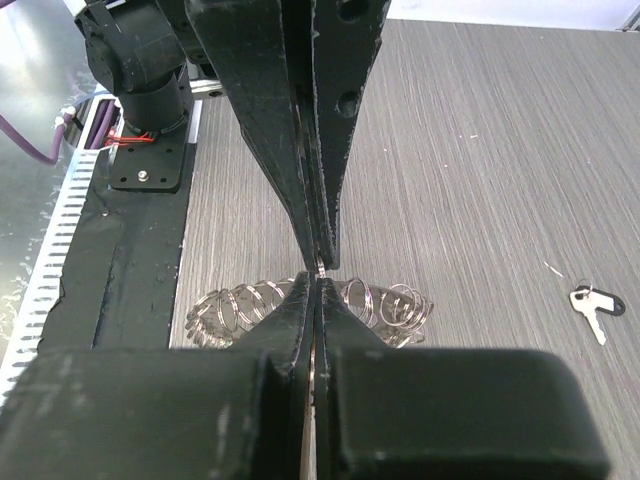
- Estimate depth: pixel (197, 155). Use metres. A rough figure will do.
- 0.43 m
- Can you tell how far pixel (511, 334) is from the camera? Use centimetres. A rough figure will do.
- 36 cm
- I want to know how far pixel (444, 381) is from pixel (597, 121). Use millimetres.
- 625 mm
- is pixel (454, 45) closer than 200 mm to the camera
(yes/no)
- no
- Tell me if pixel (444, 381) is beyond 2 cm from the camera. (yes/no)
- yes
